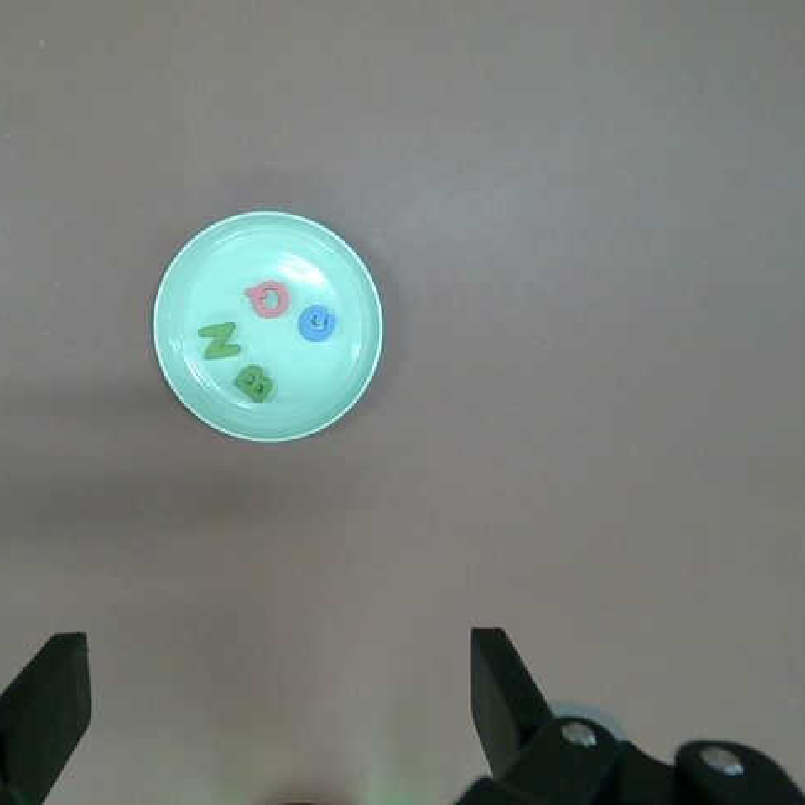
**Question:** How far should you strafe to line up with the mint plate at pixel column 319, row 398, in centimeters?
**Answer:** right 1.2

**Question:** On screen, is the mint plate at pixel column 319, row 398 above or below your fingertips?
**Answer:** above

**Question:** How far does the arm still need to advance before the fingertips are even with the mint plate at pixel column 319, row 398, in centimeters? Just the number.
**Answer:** 42.6

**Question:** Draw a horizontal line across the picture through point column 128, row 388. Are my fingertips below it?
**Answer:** yes

